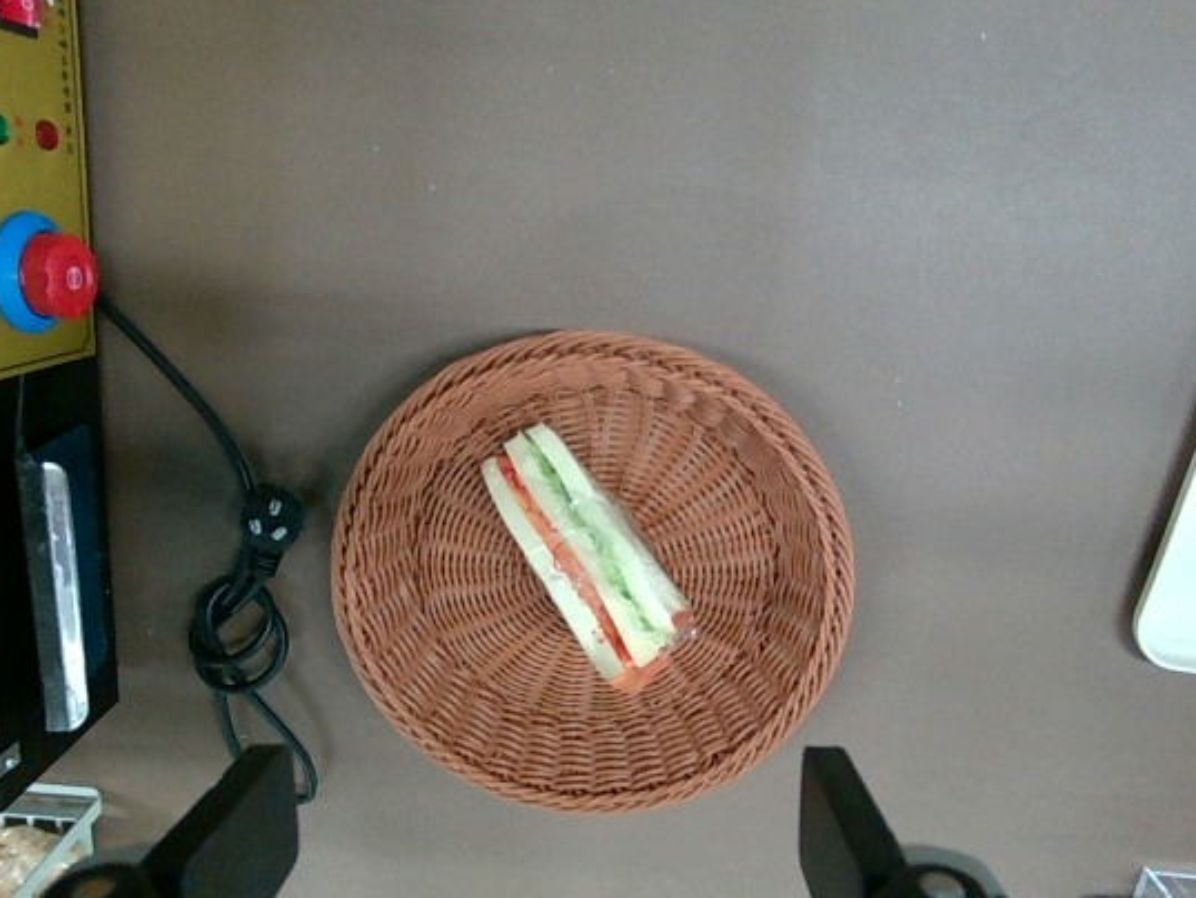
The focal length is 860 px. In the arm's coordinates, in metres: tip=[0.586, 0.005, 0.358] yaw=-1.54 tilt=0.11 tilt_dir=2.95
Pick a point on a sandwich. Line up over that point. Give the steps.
Sandwich: pixel (585, 554)
Spot straight below the gripper: (608, 414)
Gap right in the image ≈ -0.010 m
Gap up in the image ≈ -0.057 m
Image right, in the arm's axes = (cos(yaw), sin(yaw)) = (cos(-1.54), sin(-1.54)) = (0.031, -1.000)
Image up, in the arm's axes = (-sin(yaw), cos(yaw)) = (1.000, 0.031)
Move = gap right * image right + gap up * image up = -0.010 * (0.031, -1.000) + (-0.057) * (1.000, 0.031) = (-0.057, 0.008) m
Goal = tip + move = (0.586, 0.005) + (-0.057, 0.008) = (0.529, 0.013) m
Distance to move = sqrt((-0.057)^2 + 0.008^2) = 0.058 m
Lined up already (within 0.02 m)? 0.058 >= 0.02, so no
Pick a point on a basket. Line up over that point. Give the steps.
Basket: pixel (779, 661)
Spot straight below the gripper: (608, 414)
Gap right in the image ≈ 0.100 m
Gap up in the image ≈ -0.149 m
Image right, in the arm's axes = (cos(yaw), sin(yaw)) = (cos(-1.54), sin(-1.54)) = (0.031, -1.000)
Image up, in the arm's axes = (-sin(yaw), cos(yaw)) = (1.000, 0.031)
Move = gap right * image right + gap up * image up = 0.100 * (0.031, -1.000) + (-0.149) * (1.000, 0.031) = (-0.146, -0.105) m
Goal = tip + move = (0.586, 0.005) + (-0.146, -0.105) = (0.440, -0.100) m
Distance to move = sqrt((-0.146)^2 + (-0.105)^2) = 0.180 m
Lined up already (within 0.02 m)? 0.180 >= 0.02, so no
